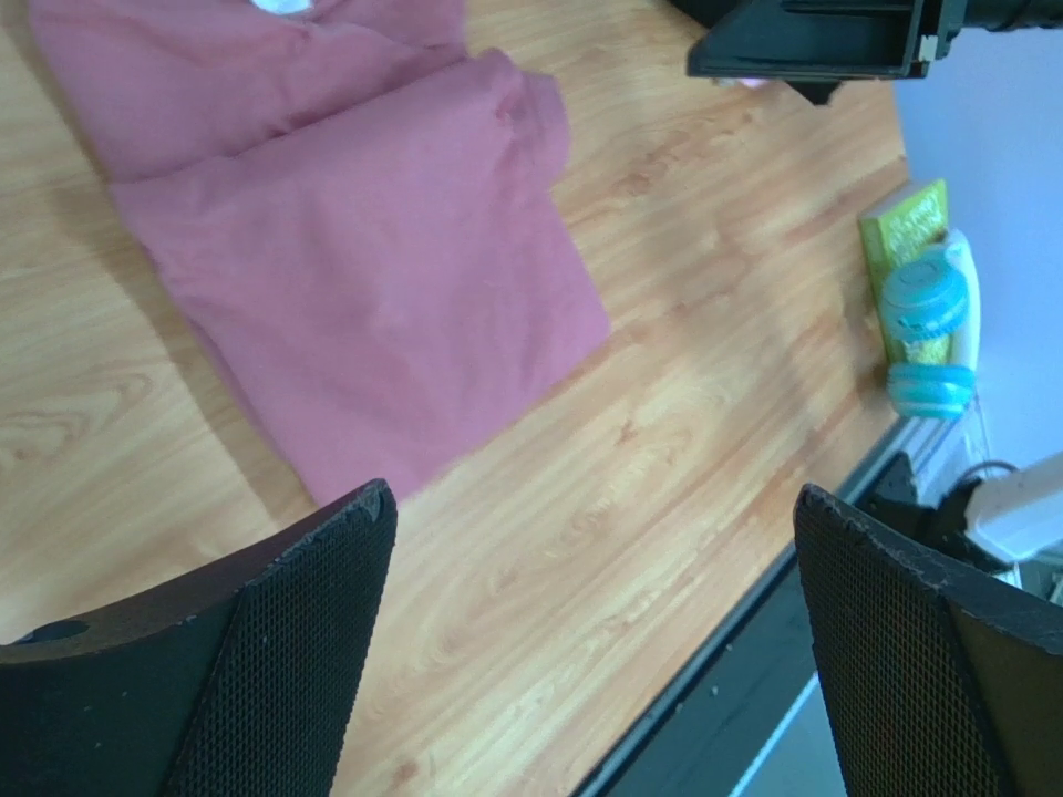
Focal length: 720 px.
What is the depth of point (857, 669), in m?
0.109
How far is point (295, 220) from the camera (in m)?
0.347
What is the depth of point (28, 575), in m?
0.304
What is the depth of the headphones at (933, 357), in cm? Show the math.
Physical size ≈ 16.5 cm
Opposite edges: (925, 250), (938, 418)
Size in pixels = √((938 - 925)² + (418 - 250)²) = 169 px
Distance = focal length · physical size / size in pixels = 720 · 16.5 / 169 = 70.3 cm
